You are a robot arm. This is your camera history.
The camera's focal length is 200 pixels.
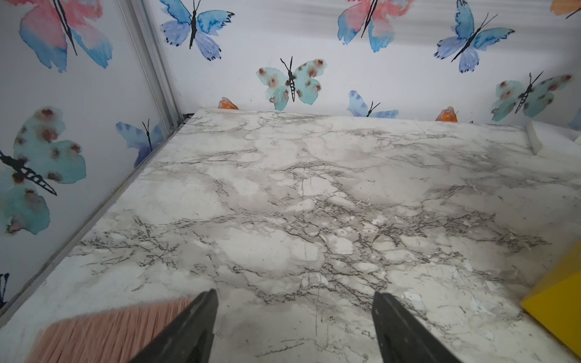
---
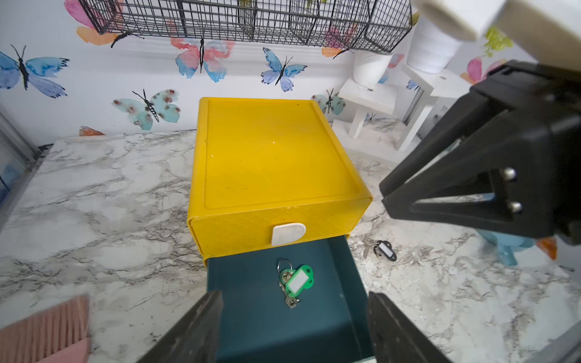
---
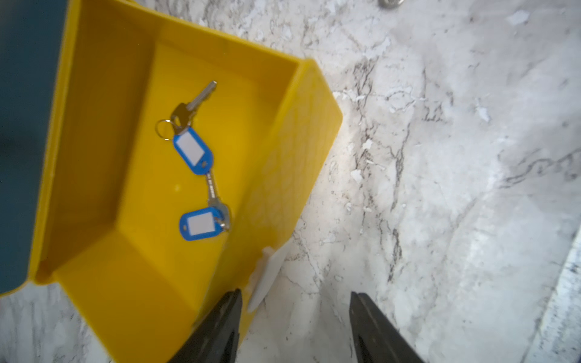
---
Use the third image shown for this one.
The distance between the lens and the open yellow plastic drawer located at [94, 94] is 0.160 metres.
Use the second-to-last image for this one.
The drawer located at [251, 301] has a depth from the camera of 0.268 metres.
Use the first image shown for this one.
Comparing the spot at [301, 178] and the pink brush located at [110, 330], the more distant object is the spot at [301, 178].
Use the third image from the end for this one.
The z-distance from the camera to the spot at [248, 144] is 0.376 metres.
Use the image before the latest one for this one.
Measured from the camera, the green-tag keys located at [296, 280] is 0.286 metres away.
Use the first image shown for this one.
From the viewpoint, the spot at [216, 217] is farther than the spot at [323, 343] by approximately 0.086 metres.
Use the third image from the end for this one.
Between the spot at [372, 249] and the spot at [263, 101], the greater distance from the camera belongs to the spot at [263, 101].
